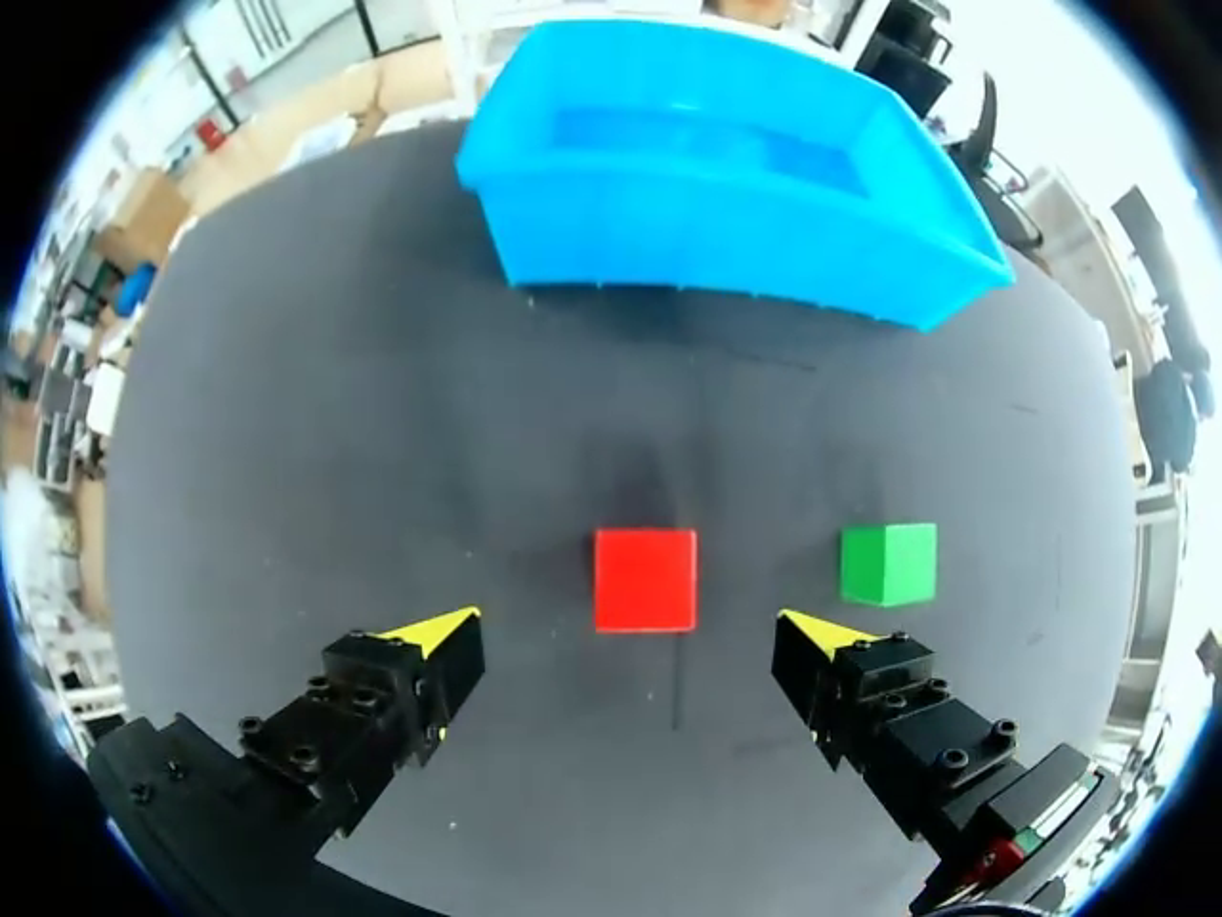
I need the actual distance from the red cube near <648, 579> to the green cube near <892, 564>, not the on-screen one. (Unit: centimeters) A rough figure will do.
9cm
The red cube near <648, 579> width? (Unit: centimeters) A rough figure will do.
3cm
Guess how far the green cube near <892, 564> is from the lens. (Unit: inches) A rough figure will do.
5in
